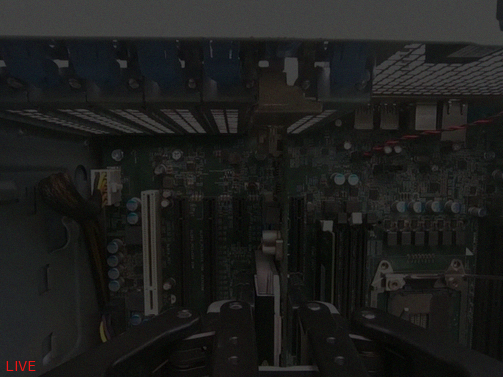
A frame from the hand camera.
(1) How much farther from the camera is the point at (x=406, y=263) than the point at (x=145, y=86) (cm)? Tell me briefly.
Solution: About 12.3cm.
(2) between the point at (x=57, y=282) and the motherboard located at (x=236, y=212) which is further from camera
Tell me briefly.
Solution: That would be the motherboard located at (x=236, y=212).
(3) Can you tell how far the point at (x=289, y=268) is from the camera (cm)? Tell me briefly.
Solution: Depth: 22.4cm.
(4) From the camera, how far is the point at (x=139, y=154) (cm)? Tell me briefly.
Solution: Looks like 21.8cm.
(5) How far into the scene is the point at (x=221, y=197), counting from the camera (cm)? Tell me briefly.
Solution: Around 22.2cm.
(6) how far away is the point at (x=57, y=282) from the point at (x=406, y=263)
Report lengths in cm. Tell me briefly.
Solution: roughly 23.4cm
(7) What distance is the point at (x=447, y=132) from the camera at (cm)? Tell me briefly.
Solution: Its depth is about 19.6cm.
